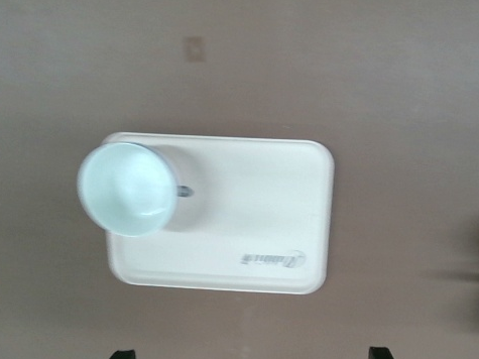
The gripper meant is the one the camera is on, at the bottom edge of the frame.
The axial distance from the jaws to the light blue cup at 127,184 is 0.365 metres.
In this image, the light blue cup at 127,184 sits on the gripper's left.
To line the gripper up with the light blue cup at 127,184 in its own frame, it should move 0.194 metres left and 0.063 metres up.
